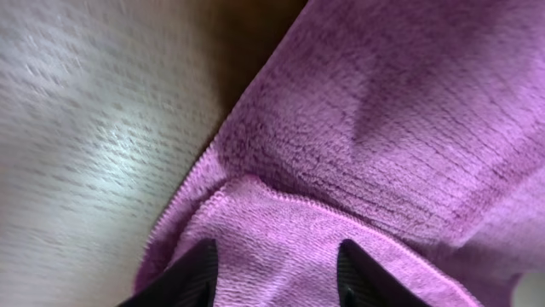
(1) tool tip to the cloth at (383, 124), distance please
Use m. Tell me briefly.
Solution: The cloth at (383, 124) sits 0.068 m from the gripper's fingertips.
